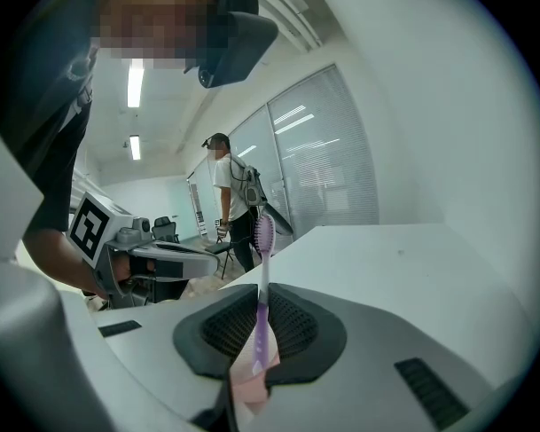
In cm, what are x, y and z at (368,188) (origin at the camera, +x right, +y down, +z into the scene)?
(100.1, -28.0, 118.6)

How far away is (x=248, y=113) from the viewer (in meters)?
1.91

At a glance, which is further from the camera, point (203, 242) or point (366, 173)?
point (203, 242)

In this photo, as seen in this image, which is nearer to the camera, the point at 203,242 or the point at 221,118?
the point at 221,118

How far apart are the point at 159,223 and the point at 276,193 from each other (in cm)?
237.9

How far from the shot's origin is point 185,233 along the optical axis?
434.0cm

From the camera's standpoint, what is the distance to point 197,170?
3695mm

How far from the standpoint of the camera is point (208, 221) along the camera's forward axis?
12.664ft

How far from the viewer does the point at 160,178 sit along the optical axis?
3.76 meters

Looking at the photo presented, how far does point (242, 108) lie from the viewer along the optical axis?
196.4cm

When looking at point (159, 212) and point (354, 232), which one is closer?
point (354, 232)

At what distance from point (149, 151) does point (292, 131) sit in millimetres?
4751

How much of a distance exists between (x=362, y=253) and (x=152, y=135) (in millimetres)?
4879

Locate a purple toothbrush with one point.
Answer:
[264,251]

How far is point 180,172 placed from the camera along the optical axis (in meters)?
4.28

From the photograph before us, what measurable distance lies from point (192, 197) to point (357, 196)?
503.3 cm

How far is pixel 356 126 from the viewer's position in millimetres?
1086

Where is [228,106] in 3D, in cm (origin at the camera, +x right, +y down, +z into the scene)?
(-80.9, -220.7, 216.8)

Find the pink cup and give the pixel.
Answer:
(248, 380)
